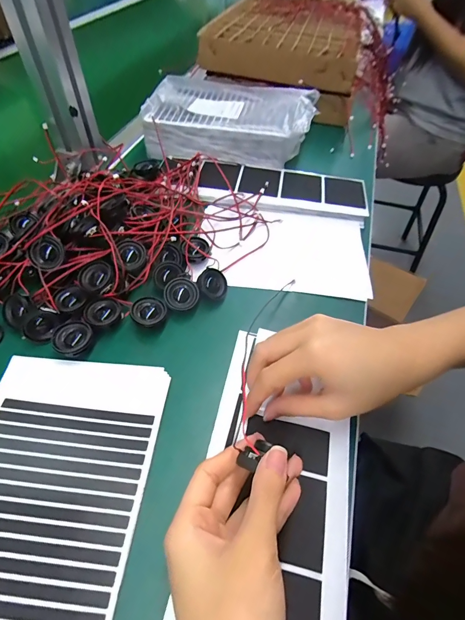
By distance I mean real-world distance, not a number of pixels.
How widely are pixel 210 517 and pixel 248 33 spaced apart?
2.245 feet

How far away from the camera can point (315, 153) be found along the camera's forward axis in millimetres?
505

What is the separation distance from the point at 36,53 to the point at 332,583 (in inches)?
19.84

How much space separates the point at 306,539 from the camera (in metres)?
0.209

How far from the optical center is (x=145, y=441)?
0.236m

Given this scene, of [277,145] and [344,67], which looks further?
[344,67]

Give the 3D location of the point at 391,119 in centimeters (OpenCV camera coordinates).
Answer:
(43.1, -51.8, 91.8)

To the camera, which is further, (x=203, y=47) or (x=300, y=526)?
(x=203, y=47)

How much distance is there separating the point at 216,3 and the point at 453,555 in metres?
2.630

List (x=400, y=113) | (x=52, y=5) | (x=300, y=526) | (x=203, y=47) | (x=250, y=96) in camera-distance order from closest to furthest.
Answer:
(x=300, y=526)
(x=52, y=5)
(x=250, y=96)
(x=203, y=47)
(x=400, y=113)

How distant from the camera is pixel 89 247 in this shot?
0.323m

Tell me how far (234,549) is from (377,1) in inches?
65.42

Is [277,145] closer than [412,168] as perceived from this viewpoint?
Yes

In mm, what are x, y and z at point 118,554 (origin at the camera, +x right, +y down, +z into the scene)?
(-66, 142, 196)

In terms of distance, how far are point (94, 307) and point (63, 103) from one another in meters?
0.237

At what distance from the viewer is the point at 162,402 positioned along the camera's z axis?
254 millimetres

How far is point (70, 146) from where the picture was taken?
0.401 metres

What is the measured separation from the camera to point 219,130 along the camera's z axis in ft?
1.404

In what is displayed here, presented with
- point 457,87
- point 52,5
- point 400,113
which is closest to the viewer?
point 52,5

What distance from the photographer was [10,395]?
0.823 ft

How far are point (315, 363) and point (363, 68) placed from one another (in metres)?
0.677

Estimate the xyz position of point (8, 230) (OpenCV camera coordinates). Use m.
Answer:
(-0.230, -0.082, 0.347)

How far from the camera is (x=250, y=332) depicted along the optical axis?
0.990 feet
